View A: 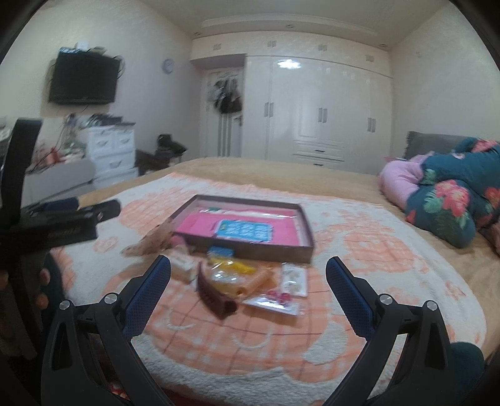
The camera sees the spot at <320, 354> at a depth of 155 mm.
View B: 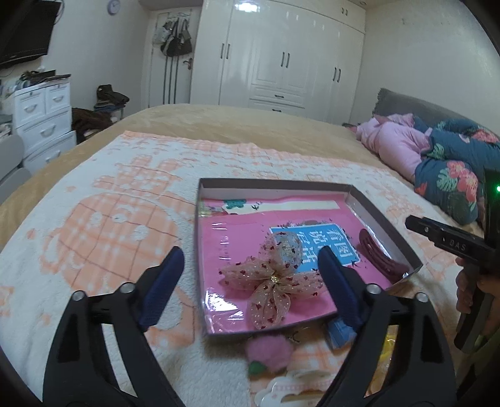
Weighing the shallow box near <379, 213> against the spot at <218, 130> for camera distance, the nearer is the shallow box near <379, 213>.
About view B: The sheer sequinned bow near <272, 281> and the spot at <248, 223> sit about 115 mm from each other.
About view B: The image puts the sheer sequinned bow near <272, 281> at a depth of 172 mm.
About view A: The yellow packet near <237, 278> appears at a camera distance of 256 mm.
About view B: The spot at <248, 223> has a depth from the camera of 275 mm.
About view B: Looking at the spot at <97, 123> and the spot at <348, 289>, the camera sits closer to the spot at <348, 289>.
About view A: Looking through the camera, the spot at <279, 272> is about 313 mm away.
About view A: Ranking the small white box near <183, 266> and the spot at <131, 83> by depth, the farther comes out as the spot at <131, 83>.
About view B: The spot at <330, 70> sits 2123 mm from the camera.
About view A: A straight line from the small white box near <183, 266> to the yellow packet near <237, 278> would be 85 mm long.
